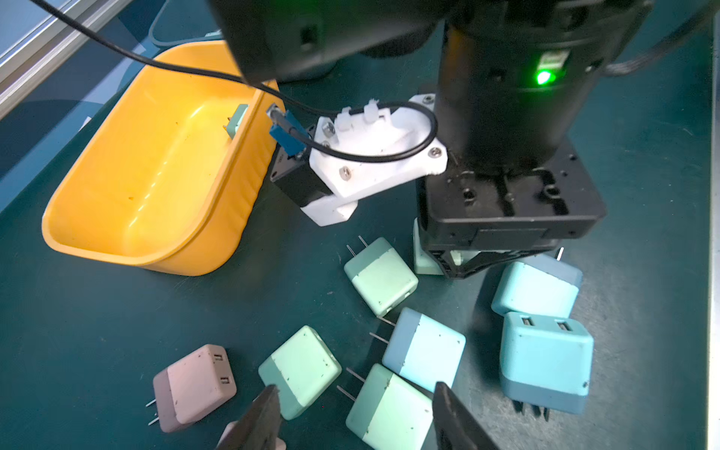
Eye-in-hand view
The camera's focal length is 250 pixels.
Along the camera's viewing axis, the yellow bin at (218, 233) is 7.9 in out.
A straight line from the spot at (179, 337) to the spot at (611, 207) would be 14.6 in long.
The vector from the yellow bin at (218, 233) to the spot at (121, 120) has a length of 6.5 in.
Comparing how far the spot at (179, 337) and the spot at (167, 33) are from the camera, the nearer is the spot at (179, 337).
